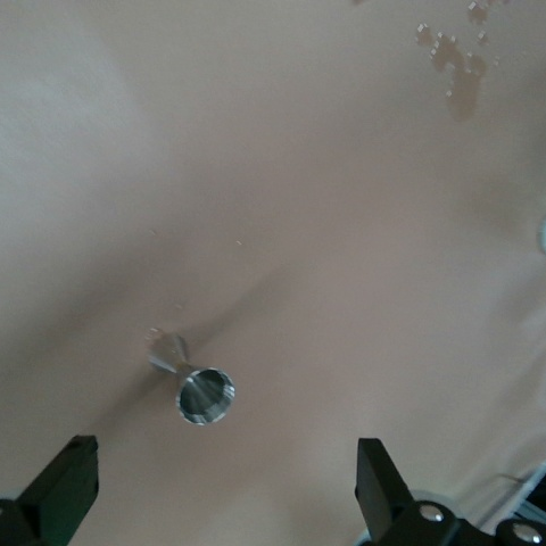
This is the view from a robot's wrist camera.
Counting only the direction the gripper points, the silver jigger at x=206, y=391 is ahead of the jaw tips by 190mm.
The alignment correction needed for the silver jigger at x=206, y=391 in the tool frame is 31mm to the left and 47mm down.
